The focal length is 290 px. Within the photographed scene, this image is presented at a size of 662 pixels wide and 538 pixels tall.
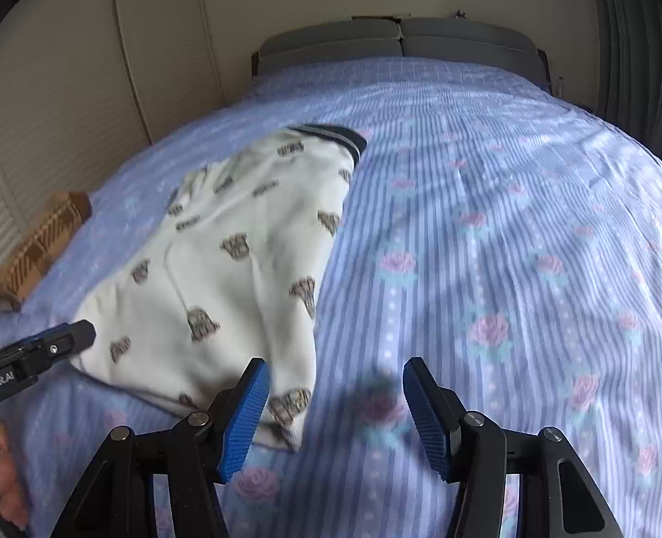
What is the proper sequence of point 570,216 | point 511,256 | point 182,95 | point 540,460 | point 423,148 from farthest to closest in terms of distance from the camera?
point 182,95, point 423,148, point 570,216, point 511,256, point 540,460

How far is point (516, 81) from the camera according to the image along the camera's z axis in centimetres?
89.1

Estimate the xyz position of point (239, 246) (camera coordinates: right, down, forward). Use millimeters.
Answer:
(-58, -14, 173)

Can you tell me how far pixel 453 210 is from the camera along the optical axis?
19.4 cm

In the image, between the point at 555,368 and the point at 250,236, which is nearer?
the point at 555,368

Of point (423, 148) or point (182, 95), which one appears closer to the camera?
point (423, 148)

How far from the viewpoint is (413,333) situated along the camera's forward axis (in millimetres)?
134

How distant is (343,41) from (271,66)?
47.1 cm

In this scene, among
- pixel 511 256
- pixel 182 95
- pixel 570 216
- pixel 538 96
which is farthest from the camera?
pixel 182 95

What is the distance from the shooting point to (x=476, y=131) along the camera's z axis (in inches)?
12.12

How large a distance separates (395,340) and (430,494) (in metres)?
0.07

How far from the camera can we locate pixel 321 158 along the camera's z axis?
0.22 meters

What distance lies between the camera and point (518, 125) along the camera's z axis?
329 millimetres

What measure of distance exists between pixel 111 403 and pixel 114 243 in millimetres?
211

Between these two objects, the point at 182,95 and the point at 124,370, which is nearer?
the point at 124,370

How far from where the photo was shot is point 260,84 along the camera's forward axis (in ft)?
4.20

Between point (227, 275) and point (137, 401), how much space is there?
0.320ft

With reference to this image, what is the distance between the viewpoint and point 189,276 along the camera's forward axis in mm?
162

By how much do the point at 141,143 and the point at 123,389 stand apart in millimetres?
1667

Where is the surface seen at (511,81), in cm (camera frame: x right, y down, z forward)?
(80.7, -87.5, 89.6)

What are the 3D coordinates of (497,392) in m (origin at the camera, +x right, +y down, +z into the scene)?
(0.074, 0.054, 0.103)

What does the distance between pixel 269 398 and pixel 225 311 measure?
0.180 ft

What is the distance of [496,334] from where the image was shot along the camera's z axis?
123mm
